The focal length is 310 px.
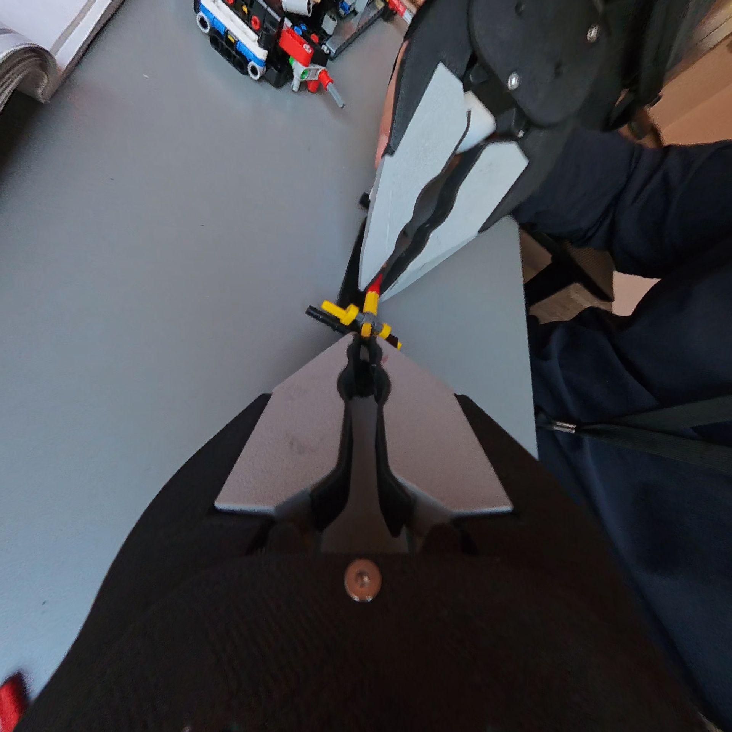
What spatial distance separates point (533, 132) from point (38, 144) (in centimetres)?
21.8

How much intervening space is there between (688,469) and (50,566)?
1.128ft

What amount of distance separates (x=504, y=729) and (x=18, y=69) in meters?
0.219

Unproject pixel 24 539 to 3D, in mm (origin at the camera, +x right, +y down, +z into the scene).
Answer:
(-106, 54, 95)

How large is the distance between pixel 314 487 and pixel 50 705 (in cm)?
4.5

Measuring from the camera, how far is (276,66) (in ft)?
0.620

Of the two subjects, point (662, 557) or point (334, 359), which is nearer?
point (334, 359)

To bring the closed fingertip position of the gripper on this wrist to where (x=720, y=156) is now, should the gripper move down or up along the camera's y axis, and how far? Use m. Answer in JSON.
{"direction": "up", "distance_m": 0.171}

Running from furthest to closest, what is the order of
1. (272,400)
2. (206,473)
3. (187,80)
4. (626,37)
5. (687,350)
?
(626,37) → (687,350) → (187,80) → (272,400) → (206,473)

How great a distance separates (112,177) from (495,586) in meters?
0.197

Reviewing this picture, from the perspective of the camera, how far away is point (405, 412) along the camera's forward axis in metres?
0.089

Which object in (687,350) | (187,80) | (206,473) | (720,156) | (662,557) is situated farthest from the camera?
(720,156)

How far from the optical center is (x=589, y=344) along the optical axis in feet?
0.966

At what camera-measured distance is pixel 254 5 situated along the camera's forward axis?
0.166 metres

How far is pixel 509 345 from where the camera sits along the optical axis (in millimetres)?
258

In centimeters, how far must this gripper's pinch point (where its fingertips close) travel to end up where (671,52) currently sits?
131.2

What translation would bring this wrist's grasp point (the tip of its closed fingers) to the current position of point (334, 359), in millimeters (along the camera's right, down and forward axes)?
(-11, 13, -40)

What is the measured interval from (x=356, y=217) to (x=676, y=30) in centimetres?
121.6

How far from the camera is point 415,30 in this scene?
126mm

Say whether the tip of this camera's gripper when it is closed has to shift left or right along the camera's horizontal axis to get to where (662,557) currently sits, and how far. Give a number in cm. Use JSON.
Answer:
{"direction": "right", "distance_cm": 20.2}

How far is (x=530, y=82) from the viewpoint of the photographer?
0.455 ft

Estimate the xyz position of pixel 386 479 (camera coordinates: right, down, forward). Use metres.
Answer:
(0.005, 0.027, 0.074)

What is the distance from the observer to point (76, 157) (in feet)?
0.426

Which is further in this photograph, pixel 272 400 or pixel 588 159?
pixel 588 159

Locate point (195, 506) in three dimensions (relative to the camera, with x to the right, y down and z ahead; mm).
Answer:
(-36, 29, 64)

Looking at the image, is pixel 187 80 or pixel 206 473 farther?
pixel 187 80

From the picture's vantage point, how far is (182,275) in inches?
5.49
